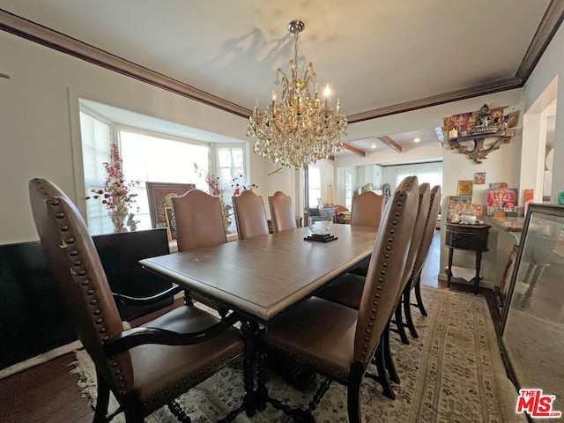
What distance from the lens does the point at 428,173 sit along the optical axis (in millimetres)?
8758

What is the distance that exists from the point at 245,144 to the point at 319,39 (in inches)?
77.0

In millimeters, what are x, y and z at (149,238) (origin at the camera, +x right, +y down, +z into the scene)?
(-1308, 265, 2205)

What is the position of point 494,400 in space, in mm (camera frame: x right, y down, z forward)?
(1191, 1058, 1252)

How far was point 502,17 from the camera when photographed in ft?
5.35

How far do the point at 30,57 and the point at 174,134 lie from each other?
1.50m

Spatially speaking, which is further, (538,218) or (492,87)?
(492,87)

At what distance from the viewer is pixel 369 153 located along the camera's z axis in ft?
22.4

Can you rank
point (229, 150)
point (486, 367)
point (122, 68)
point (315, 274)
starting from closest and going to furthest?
point (315, 274)
point (486, 367)
point (122, 68)
point (229, 150)

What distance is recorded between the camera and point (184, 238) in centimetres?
185

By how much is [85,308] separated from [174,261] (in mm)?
758

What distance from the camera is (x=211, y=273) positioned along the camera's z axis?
1.18m

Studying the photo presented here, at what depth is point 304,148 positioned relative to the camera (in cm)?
213

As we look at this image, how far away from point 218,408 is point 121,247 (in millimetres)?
1561

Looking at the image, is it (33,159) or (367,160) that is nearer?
(33,159)

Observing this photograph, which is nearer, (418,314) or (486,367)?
(486,367)

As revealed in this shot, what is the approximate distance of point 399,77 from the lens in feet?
8.07

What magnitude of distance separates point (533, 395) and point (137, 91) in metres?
3.69

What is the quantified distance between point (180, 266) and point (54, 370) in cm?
127

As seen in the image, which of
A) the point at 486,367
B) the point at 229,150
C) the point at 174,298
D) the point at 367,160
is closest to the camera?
the point at 486,367

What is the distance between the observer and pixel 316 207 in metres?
6.54

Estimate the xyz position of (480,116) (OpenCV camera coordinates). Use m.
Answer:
(2.37, -1.13, 2.66)

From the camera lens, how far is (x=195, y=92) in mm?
2721
